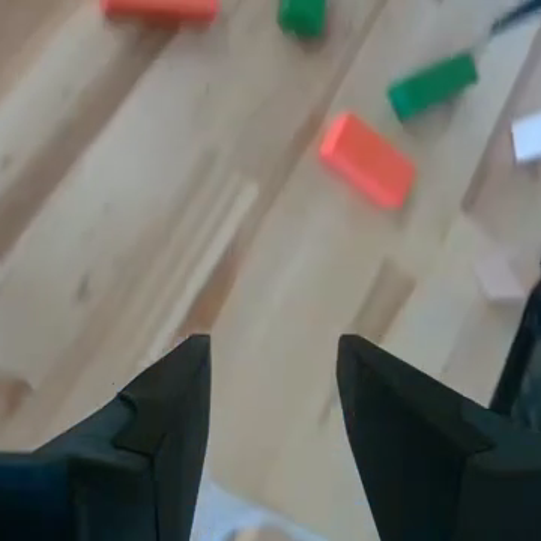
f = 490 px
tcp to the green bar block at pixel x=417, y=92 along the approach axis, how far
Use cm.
25.1
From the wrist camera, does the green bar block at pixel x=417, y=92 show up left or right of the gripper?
right
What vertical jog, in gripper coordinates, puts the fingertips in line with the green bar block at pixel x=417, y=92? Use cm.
up by 6.0
